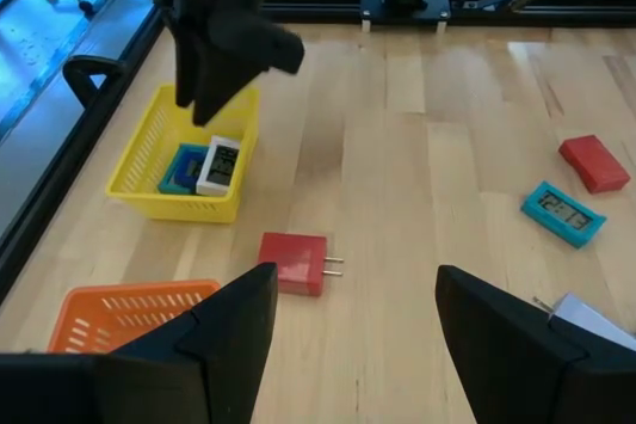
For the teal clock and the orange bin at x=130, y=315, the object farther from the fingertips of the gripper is the teal clock.
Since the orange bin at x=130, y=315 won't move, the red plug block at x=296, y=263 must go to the left in the image to meet it.
